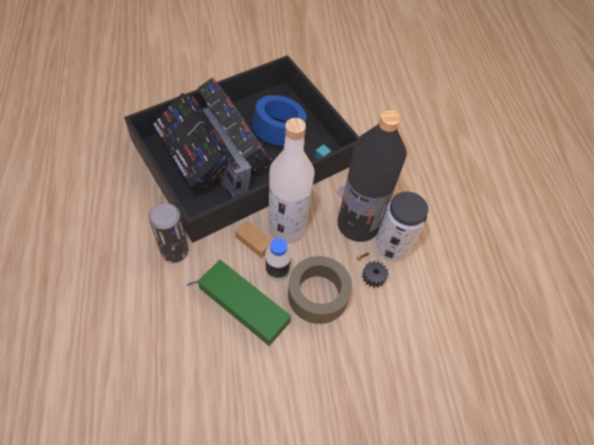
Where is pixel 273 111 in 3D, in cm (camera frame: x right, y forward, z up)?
(-5.3, 116.8, 25.0)

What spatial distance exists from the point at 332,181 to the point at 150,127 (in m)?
0.413

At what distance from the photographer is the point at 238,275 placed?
0.944 m

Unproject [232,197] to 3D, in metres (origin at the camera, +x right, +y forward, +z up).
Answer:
(-0.131, 1.056, 0.052)

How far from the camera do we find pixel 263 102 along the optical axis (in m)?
1.127

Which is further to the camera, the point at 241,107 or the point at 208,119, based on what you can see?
the point at 241,107

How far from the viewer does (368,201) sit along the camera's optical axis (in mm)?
914

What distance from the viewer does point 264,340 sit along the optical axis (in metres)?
0.909

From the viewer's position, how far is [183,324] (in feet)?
3.037

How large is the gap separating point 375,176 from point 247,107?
1.551ft

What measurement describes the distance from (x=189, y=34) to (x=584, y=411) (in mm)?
1199

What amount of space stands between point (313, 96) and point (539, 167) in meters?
0.534

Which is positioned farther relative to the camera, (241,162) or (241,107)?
(241,107)

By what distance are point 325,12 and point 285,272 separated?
0.812 meters

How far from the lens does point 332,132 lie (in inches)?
45.71

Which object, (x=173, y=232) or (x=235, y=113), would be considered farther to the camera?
(x=235, y=113)

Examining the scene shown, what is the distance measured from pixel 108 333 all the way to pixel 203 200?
31.7cm

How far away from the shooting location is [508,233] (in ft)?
3.501

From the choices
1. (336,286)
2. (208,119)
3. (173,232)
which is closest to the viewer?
(173,232)

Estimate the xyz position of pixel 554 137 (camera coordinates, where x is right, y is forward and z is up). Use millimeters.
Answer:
(604, 1216, 199)

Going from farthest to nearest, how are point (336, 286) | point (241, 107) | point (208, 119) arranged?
point (241, 107), point (208, 119), point (336, 286)

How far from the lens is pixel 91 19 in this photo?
1.342m

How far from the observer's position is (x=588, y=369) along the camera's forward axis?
3.031 feet
